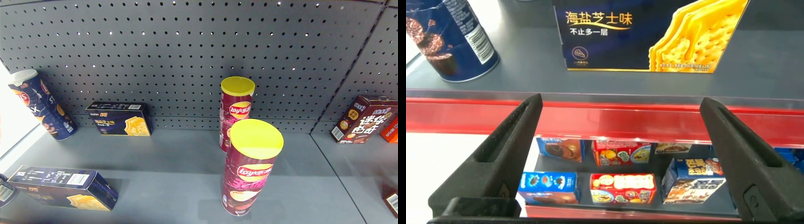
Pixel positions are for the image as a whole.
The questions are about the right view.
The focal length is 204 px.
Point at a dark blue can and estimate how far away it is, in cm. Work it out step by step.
Position in the image: (459, 37)
Edge pixels: (421, 51), (477, 18)
Size in pixels = sqrt((477 - 421)^2 + (51 - 18)^2) = 65 px
Physical size ≈ 5.5 cm
Depth = focal length * physical size / size in pixels = 204 * 5.5 / 65 = 17.3 cm
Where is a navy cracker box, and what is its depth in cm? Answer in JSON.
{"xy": [648, 34], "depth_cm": 17.7}
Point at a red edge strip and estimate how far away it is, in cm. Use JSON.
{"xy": [611, 115], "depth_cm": 18.8}
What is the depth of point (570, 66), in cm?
20.9
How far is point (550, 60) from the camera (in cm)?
22.5
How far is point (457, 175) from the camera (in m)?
0.071
